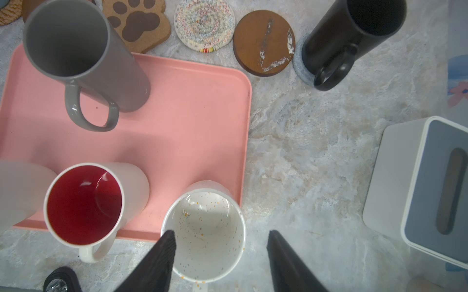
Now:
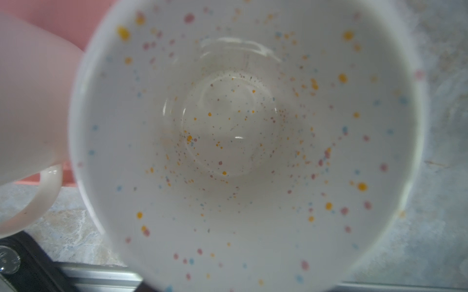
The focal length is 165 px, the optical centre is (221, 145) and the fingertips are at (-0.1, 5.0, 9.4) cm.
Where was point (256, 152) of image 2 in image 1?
[219, 223]
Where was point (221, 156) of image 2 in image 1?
[201, 224]
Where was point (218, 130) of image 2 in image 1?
[200, 211]
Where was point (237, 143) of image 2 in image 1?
[209, 218]
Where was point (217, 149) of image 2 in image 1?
[199, 221]
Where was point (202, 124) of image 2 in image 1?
[193, 208]
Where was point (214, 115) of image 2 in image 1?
[199, 203]
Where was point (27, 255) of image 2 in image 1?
[71, 287]
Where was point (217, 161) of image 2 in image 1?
[199, 227]
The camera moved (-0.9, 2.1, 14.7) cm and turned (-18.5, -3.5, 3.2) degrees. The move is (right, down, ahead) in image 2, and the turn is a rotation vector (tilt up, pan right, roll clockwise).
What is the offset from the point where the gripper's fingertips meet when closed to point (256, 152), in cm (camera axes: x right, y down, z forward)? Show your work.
Same point in image 1: (219, 223)
Lens distortion: small
With the camera's turn undone = (219, 223) rotated by (18.5, 3.5, -3.2) degrees = (231, 164)
Parallax in x = 231 - 256 = -25 px
Pixels from centre = 231 - 221 = 10 px
Depth = (focal length · move right - pixels from centre · move ahead) / parallax = (165 · (-0.9) - 10 · 14.7) / (-25) = (-148.5 - 147) / (-25) = -295.5 / (-25) = 11.8 cm
Right of the camera = (x - centre x) · depth / focal length = (256 - 221) · 11.8 / 165 = 2.5 cm
Down from the camera = (y - centre y) · depth / focal length = (152 - 145) · 11.8 / 165 = 0.5 cm
Offset = (right, down, depth) - fingertips = (2.5, 0.5, 11.8) - (-0.1, 5.0, 9.4) = (2.6, -4.5, 2.4) cm
Is that point where the fingertips would close? no
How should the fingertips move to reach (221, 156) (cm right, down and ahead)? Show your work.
Same point in image 1: (201, 224)
Lens distortion: small, but non-square pixels can throw off triangulation
Depth by eye ≈ 12.3 cm
Right of the camera = (x - centre x) · depth / focal length = (221 - 221) · 12.3 / 165 = 0.0 cm
Down from the camera = (y - centre y) · depth / focal length = (156 - 145) · 12.3 / 165 = 0.8 cm
Offset = (right, down, depth) - fingertips = (0.0, 0.8, 12.3) - (-0.1, 5.0, 9.4) = (0.1, -4.2, 2.9) cm
Is that point where the fingertips would close? no
